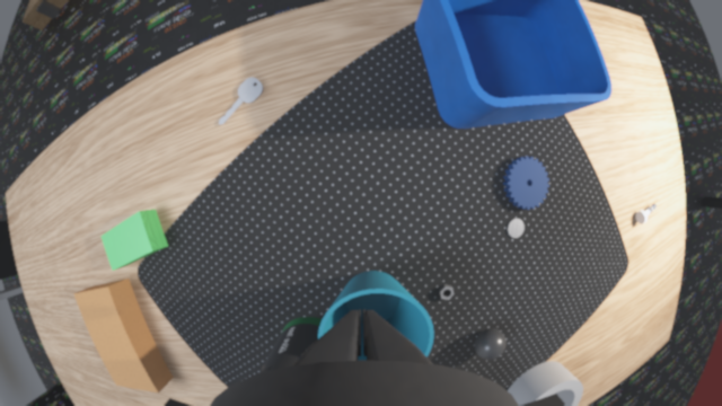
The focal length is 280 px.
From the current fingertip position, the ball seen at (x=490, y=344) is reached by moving 12.7 cm to the right, 9.4 cm down and 9.2 cm forward.
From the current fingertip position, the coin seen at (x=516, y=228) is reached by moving 15.7 cm to the right, 1.8 cm up and 12.3 cm forward.
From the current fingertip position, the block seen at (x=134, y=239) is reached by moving 24.5 cm to the left, 0.6 cm up and 10.1 cm forward.
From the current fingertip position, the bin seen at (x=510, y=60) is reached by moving 15.9 cm to the right, 19.6 cm up and 12.7 cm forward.
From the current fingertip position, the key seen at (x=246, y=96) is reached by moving 11.3 cm to the left, 14.8 cm up and 12.9 cm forward.
